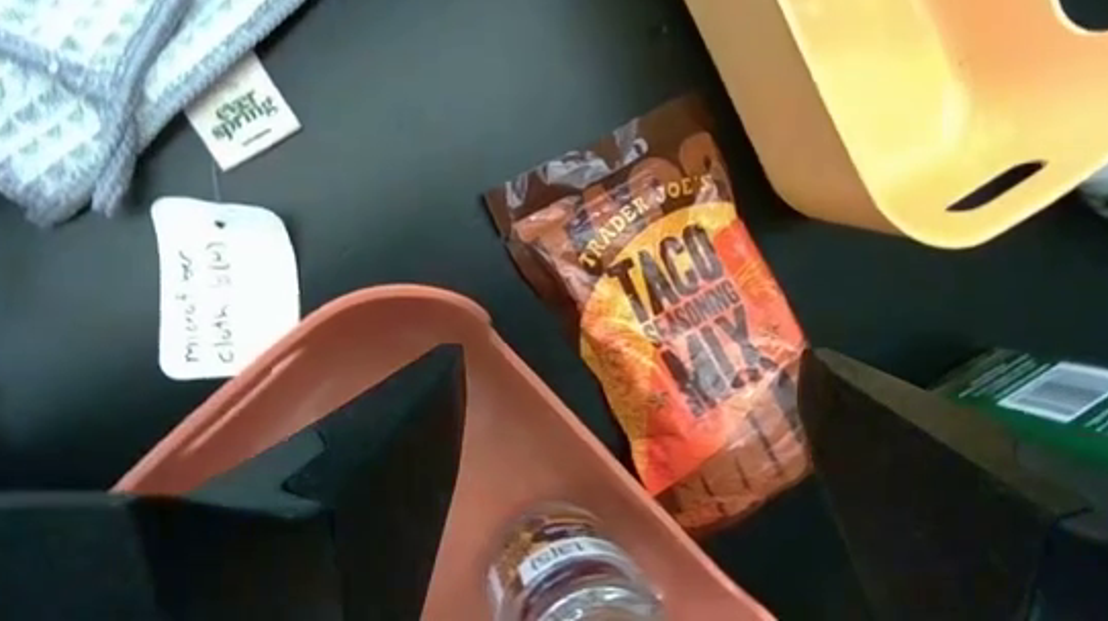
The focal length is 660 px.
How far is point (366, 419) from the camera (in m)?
0.077
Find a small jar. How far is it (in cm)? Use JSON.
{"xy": [550, 570], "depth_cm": 17.0}
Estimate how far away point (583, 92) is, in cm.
20.7
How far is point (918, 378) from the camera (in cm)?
23.9
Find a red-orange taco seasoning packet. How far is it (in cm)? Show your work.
Position in the image: (683, 366)
Edge pixels: (588, 145), (762, 504)
Span in pixels = sqrt((762 - 588)^2 + (504 - 145)^2) = 399 px
Actual span ≈ 12.2 cm
Depth = focal length * actual span / span in pixels = 660 * 12.2 / 399 = 20.2 cm
